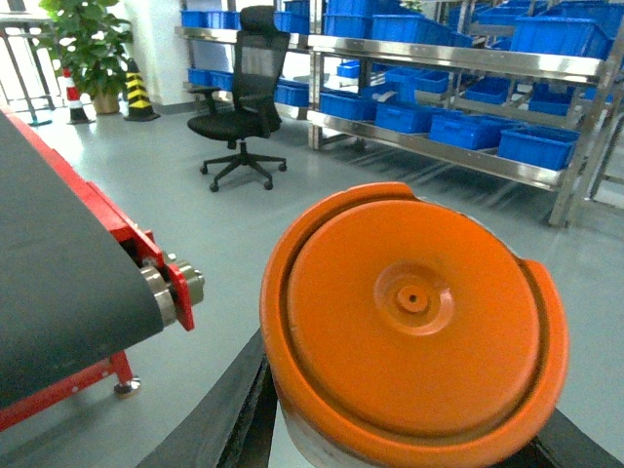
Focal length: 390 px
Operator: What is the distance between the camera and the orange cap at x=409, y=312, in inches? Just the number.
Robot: 2.5
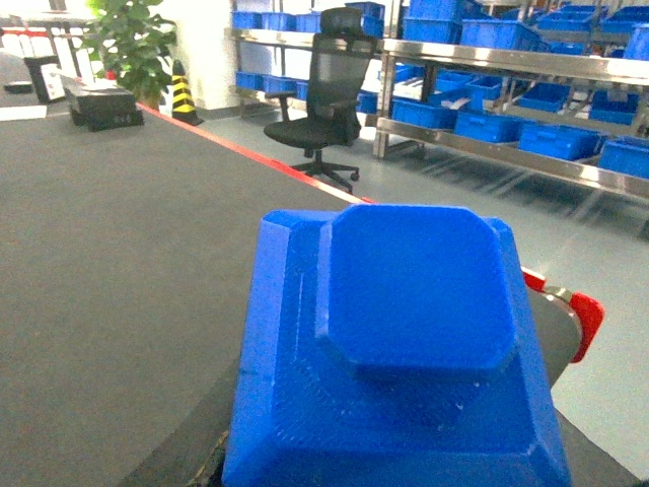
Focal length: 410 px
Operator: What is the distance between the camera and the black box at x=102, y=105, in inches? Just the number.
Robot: 39.7
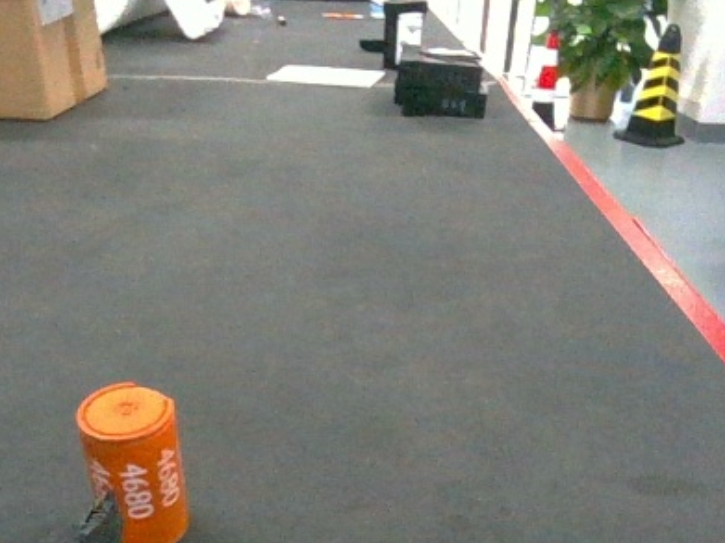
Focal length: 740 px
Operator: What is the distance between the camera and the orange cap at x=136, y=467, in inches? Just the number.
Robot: 13.2
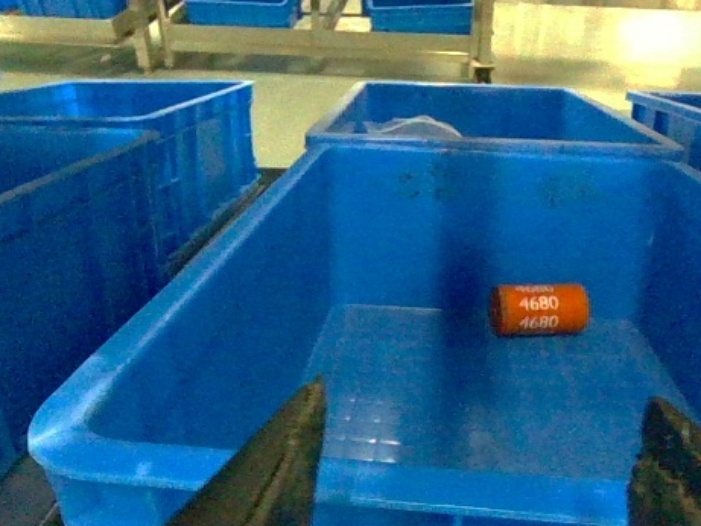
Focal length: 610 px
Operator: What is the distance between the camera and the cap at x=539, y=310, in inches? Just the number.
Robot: 20.3
